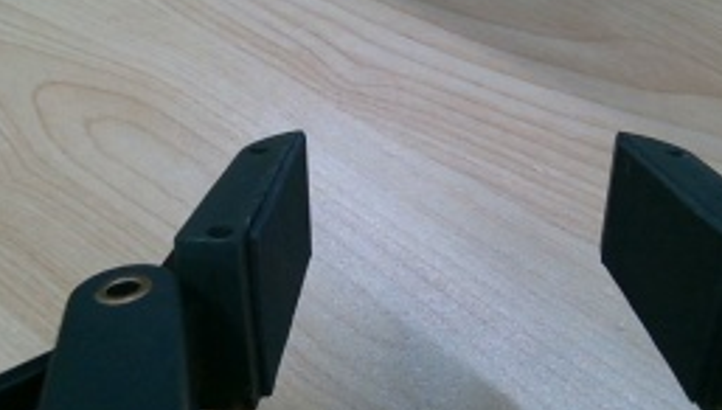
Which would the camera see as farther away: pixel (x=282, y=175) or pixel (x=313, y=279)?
Answer:
Pixel (x=313, y=279).
If I'm looking through this camera, how far away is pixel (x=209, y=57)? Measure in centimeters.
Answer:
18.6 cm.
I want the depth gap: how far behind pixel (x=405, y=195) is pixel (x=383, y=46)? Measure in centimeters.
Answer:
3.1 cm.
Camera distance of pixel (x=403, y=377)? Measure in centimeters.
Answer:
13.3 cm.
i need the depth for pixel (x=1, y=344)
Measure in centimeters.
Answer:
13.6 cm.
Distance, pixel (x=209, y=57) to pixel (x=403, y=377)? Measure in centimeters.
Answer:
11.1 cm.
